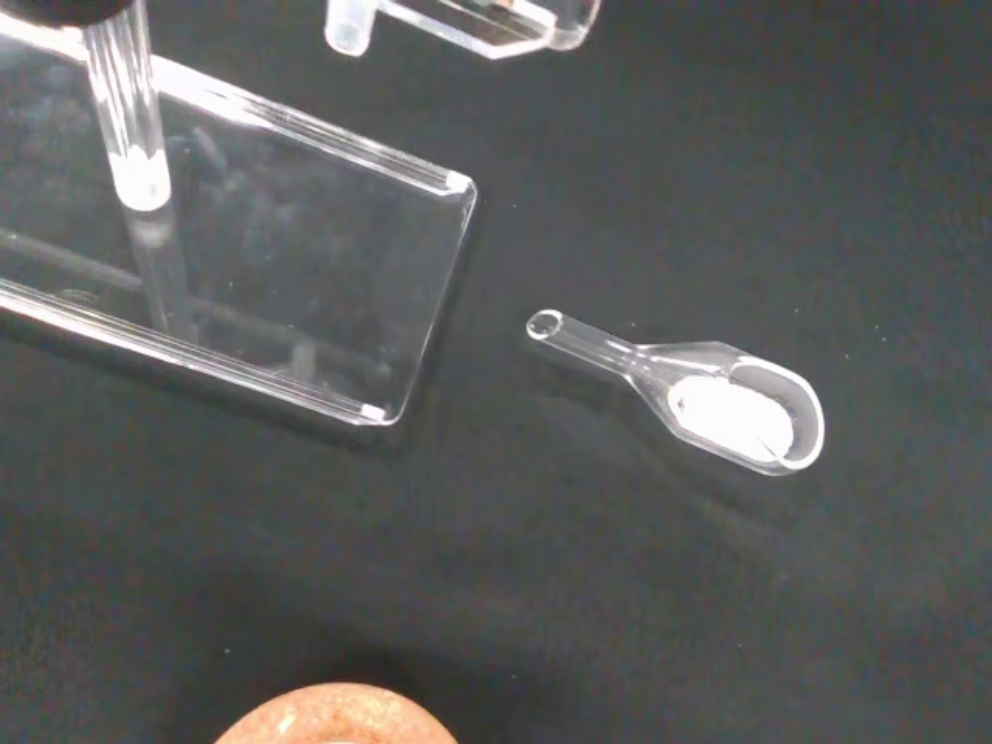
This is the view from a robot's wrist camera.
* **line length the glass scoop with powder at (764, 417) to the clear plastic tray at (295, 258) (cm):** 17
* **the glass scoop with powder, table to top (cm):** 3
